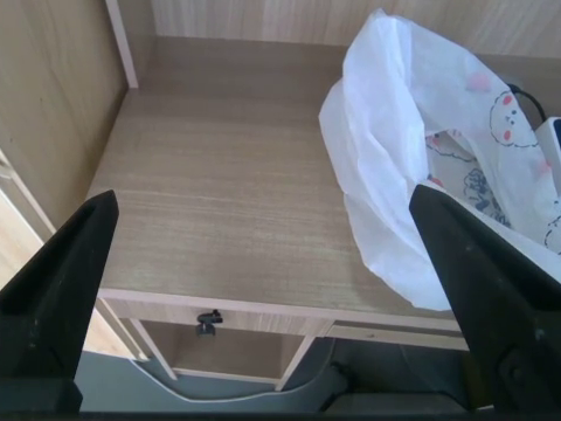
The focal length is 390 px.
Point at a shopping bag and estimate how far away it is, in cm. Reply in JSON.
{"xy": [402, 176], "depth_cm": 38.3}
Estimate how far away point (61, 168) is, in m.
0.473
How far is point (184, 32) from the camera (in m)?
0.659
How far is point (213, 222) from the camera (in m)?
0.457
